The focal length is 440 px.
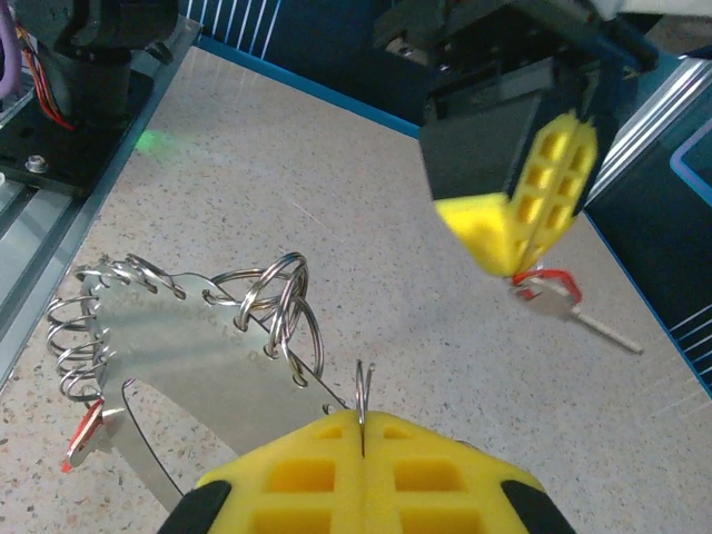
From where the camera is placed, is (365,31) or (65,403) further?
(365,31)

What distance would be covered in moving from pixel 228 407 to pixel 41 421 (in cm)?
16.0

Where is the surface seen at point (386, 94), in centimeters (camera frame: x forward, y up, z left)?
(70.8, 28.9, -4.7)

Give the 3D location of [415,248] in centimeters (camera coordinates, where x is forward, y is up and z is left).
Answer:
(47.0, 2.5, -6.2)

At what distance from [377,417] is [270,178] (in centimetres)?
38.6

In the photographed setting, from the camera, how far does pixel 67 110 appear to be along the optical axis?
336 millimetres

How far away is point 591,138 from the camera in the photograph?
161 millimetres

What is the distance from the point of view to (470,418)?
13.49 inches

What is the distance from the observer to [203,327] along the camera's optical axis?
0.385 feet

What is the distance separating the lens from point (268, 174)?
0.44 m

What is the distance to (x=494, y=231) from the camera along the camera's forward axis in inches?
6.30

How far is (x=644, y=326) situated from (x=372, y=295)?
17.21 inches

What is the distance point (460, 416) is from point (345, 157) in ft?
1.10

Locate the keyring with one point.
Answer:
(201, 346)

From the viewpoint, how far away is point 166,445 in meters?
0.23

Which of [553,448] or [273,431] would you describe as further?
[553,448]

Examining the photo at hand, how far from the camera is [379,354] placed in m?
0.35

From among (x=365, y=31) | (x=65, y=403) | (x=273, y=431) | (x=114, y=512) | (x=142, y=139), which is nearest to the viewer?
(x=273, y=431)
